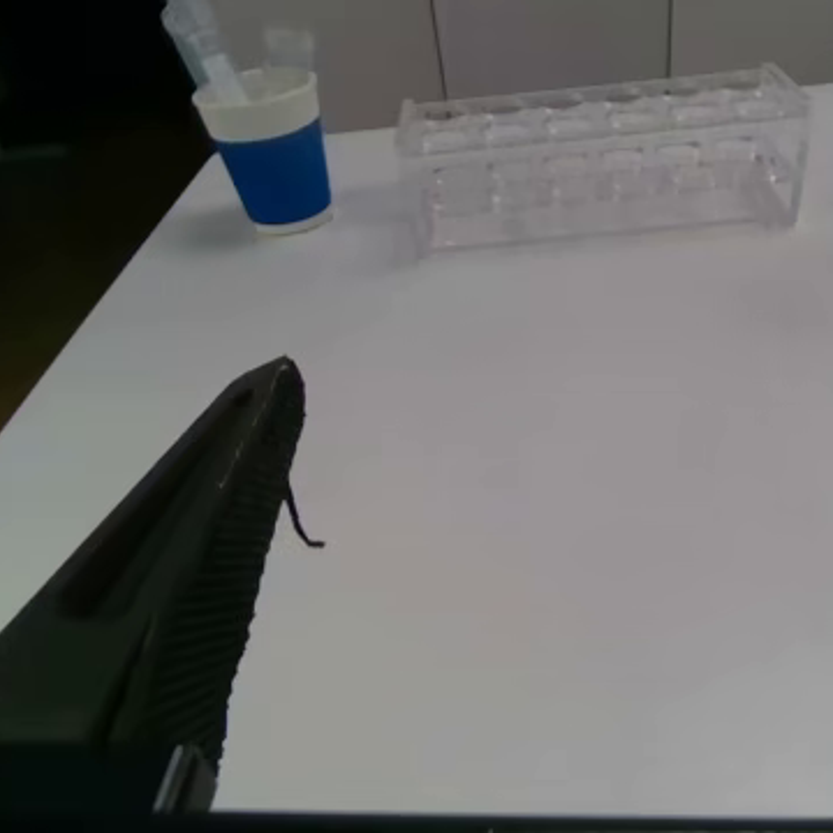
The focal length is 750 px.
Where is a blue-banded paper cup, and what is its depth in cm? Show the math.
Pixel: (264, 130)
Endpoints: (252, 72), (272, 233)
Size in pixels = √((272 − 252)² + (233 − 72)²) = 162 px
Actual size ≈ 10.2 cm
Depth = focal length × actual size / size in pixels = 750 × 10.2 / 162 = 47.2 cm
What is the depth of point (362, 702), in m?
0.243
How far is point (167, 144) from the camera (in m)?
2.922
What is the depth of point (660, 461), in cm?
31.5
